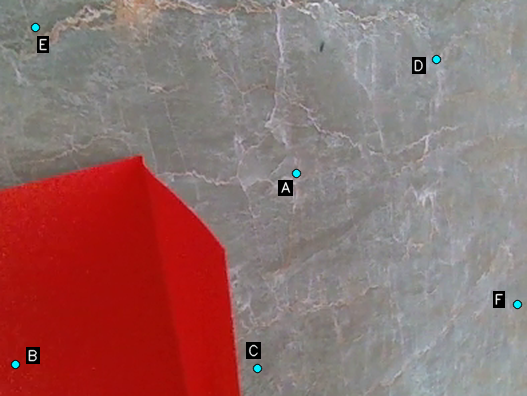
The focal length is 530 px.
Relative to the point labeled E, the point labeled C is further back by 65 mm.
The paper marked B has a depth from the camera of 107 mm.
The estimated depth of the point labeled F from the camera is 473 mm.
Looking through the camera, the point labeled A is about 198 mm away.
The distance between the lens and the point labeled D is 300 mm.
